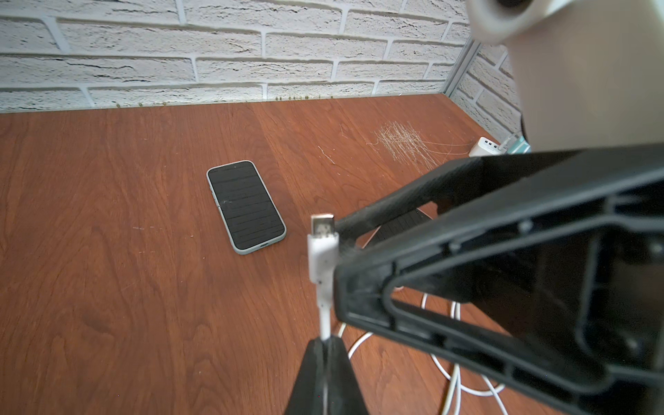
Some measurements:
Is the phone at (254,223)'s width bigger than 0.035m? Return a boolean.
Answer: True
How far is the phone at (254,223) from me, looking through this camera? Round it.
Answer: I'd say 32cm.
